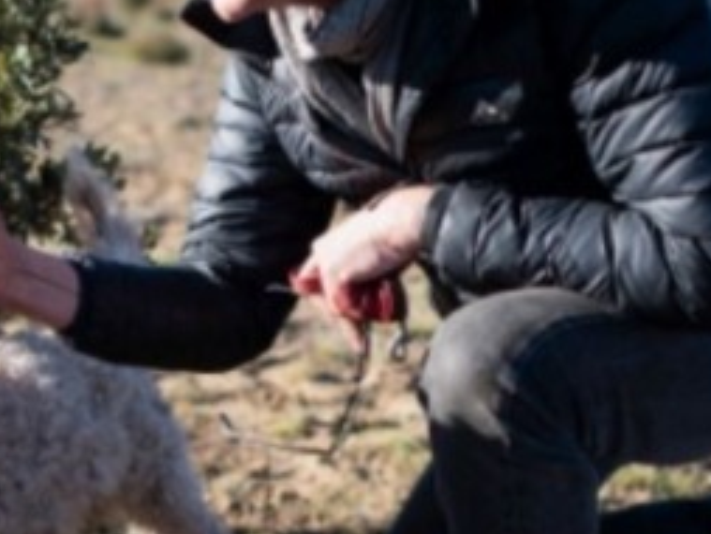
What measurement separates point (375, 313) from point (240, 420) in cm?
301

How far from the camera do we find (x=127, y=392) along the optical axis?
11.5 feet

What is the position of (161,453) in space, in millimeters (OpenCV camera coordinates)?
(-593, 571, 3608)

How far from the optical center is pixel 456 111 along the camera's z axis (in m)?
2.59

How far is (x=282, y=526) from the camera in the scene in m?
4.50

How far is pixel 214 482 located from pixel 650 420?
8.55 feet

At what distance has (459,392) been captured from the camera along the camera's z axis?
2.45 m

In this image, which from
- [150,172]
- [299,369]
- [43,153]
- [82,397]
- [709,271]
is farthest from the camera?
[150,172]

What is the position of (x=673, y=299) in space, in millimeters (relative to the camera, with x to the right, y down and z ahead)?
(608, 65, 2366)

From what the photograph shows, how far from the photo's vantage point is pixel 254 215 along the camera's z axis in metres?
3.12

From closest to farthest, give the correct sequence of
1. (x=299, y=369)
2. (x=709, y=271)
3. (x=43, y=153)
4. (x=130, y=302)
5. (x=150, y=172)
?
(x=709, y=271)
(x=130, y=302)
(x=43, y=153)
(x=299, y=369)
(x=150, y=172)

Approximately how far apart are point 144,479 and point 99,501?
21cm

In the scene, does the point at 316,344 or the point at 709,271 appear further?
the point at 316,344

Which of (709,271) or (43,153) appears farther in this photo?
(43,153)

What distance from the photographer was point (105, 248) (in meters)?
3.48

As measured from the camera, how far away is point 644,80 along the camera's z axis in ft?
7.74

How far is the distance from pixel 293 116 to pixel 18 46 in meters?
1.04

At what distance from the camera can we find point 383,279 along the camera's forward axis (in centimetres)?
266

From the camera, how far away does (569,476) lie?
248 cm

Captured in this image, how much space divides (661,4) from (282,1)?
75 centimetres

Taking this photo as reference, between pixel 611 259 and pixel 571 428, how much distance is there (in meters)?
0.36

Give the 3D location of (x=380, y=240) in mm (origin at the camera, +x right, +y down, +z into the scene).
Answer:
(52, -55, 2562)

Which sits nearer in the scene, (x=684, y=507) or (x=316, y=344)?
(x=684, y=507)
